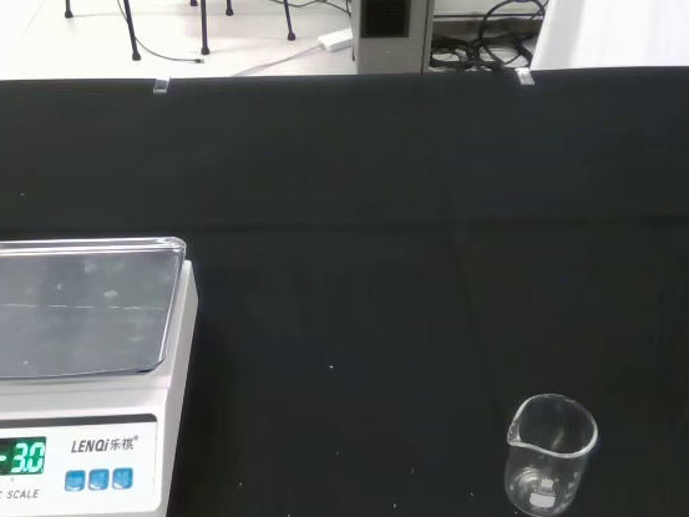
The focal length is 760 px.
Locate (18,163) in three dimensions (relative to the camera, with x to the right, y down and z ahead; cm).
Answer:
(-37.9, -11.0, 88.3)

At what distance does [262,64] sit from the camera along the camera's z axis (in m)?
2.354

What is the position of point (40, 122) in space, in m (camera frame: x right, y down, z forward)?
(-0.381, -0.171, 0.954)

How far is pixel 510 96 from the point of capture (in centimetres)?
102.2

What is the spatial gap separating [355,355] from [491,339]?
123 mm

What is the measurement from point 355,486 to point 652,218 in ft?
1.506

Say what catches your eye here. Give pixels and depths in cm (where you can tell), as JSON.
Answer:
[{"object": "beaker", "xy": [550, 456]}, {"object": "scale", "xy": [55, 380], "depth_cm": 56.3}]

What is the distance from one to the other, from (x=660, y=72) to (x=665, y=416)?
0.624m

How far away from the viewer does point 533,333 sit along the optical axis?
27.17 inches

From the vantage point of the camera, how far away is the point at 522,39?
241.2cm

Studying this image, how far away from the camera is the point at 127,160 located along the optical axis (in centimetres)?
89.3

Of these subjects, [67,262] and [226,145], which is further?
[226,145]

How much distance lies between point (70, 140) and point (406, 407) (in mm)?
556

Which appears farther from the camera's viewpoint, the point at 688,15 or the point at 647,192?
the point at 688,15

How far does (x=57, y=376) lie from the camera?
56.3 centimetres

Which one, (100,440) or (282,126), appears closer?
(100,440)

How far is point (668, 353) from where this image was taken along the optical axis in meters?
0.674

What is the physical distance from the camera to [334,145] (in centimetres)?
92.5
